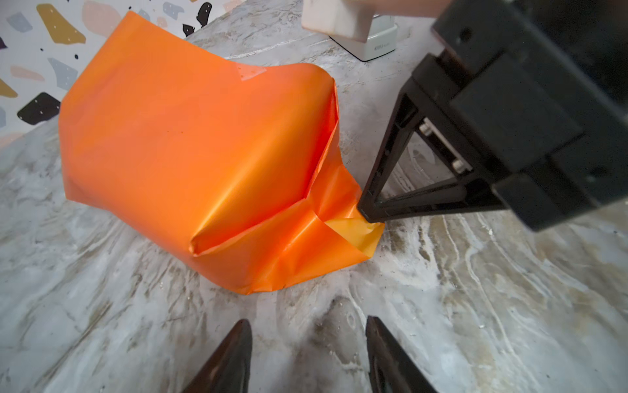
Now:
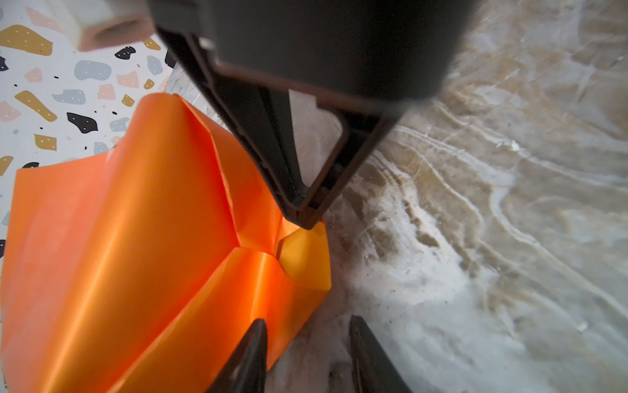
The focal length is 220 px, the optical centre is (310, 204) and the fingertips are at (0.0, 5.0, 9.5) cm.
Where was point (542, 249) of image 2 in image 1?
[480, 286]
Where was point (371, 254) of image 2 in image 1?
[387, 246]
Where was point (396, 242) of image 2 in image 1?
[405, 247]
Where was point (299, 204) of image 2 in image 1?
[380, 207]
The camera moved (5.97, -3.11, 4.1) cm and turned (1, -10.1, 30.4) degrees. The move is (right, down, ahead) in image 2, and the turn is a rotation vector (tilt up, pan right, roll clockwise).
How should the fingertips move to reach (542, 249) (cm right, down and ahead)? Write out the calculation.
Same point in image 1: (480, 286)
Lens distortion: small
Without the rotation = (480, 286) rotated by (-1, 10.1, -30.4) degrees = (577, 178)
Disparity in y = 178 - 249 = -71 px
Pixels from centre = 178 - 204 = -26 px
Depth = (focal length · move down - pixels from centre · move ahead) / disparity = (220 · (-3.11) - (-26) · 4.1) / (-71) = (-684.2 - (-106.6)) / (-71) = -577.6 / (-71) = 8.1 cm
Right of the camera ≈ 8.6 cm
Down from the camera ≈ 1.5 cm
Offset = (right, down, depth) - fingertips = (8.6, 1.5, 8.1) - (0.0, 5.0, 9.5) = (8.6, -3.5, -1.4) cm
If I closed now, would that point be between the fingertips? no
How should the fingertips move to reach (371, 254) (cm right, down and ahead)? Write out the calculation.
Same point in image 1: (387, 246)
Lens distortion: small
Without the rotation = (387, 246) rotated by (-1, 10.1, -30.4) degrees = (446, 194)
Disparity in x = 446 - 371 = 75 px
Pixels from centre = 446 - 310 = 136 px
Depth = (focal length · move right - pixels from centre · move ahead) / disparity = (220 · 5.97 - 136 · 4.1) / 75 = (1313.4 - 557.6) / 75 = 755.8 / 75 = 10.1 cm
Right of the camera ≈ 2.8 cm
Down from the camera ≈ 2.1 cm
Offset = (right, down, depth) - fingertips = (2.8, 2.1, 10.1) - (0.0, 5.0, 9.5) = (2.8, -2.9, 0.6) cm
If I closed now, would that point be between the fingertips? no
